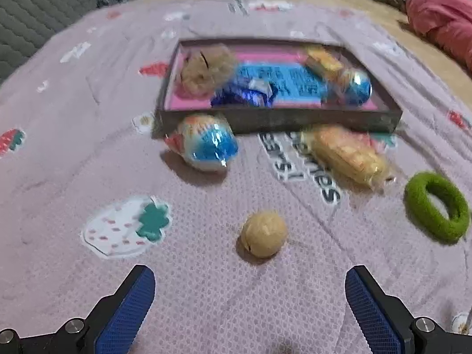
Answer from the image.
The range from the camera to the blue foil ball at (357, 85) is 31.1 centimeters.
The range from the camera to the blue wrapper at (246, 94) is 30.9 centimeters.
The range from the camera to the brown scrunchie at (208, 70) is 33.5 centimeters.
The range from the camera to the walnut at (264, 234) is 19.3 centimeters.
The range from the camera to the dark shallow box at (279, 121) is 30.4 centimeters.
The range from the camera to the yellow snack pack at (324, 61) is 39.3 centimeters.
